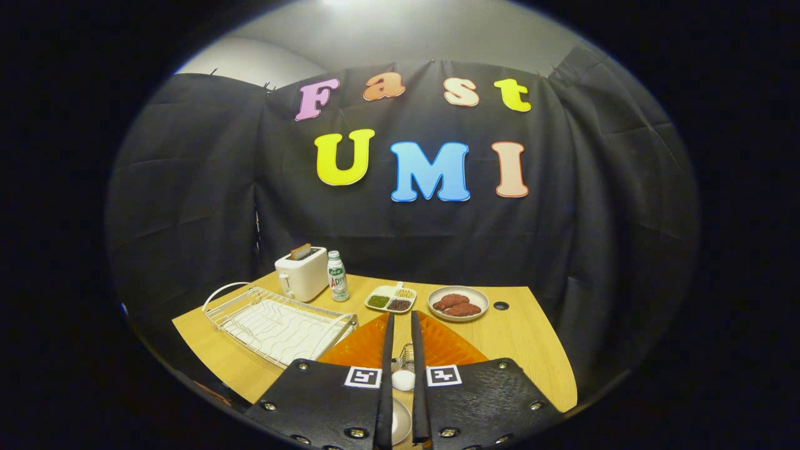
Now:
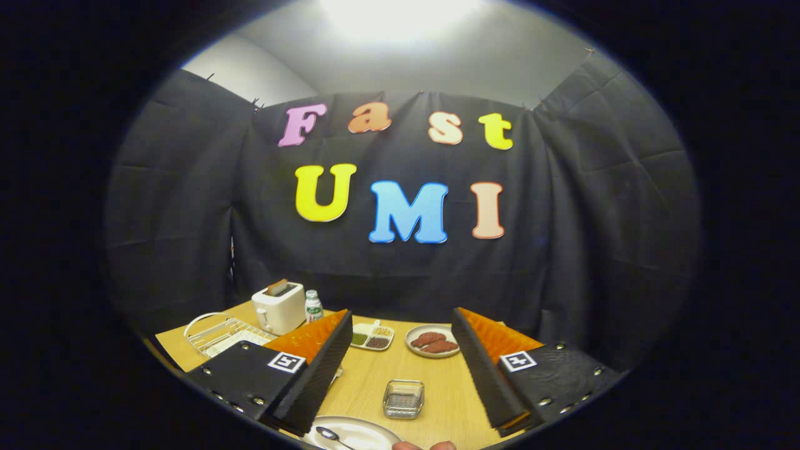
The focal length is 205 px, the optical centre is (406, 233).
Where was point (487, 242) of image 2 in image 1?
[512, 200]
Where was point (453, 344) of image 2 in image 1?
[476, 307]
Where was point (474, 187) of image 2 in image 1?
[495, 147]
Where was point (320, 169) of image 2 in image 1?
[338, 136]
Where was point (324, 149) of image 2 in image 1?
[341, 118]
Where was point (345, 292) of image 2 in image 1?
[370, 255]
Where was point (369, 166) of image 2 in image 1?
[387, 130]
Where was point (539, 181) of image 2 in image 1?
[560, 142]
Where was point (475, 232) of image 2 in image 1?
[499, 191]
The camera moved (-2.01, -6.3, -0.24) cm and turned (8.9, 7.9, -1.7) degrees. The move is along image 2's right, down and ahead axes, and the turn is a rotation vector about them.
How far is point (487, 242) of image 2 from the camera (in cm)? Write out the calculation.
Same point in image 1: (512, 200)
Lens distortion: too large to triangulate
Depth ≈ 91.6 cm
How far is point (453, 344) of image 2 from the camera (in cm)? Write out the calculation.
Same point in image 1: (476, 307)
Lens distortion: too large to triangulate
Depth ≈ 57.8 cm
